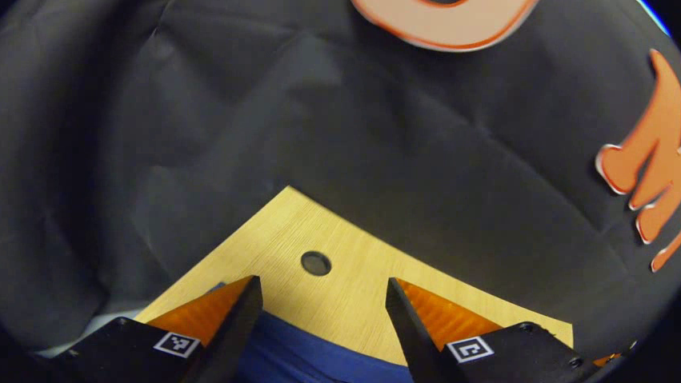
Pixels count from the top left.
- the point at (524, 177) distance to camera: 32.3 centimeters
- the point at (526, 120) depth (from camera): 27.5 centimeters
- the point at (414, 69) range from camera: 31.2 centimeters
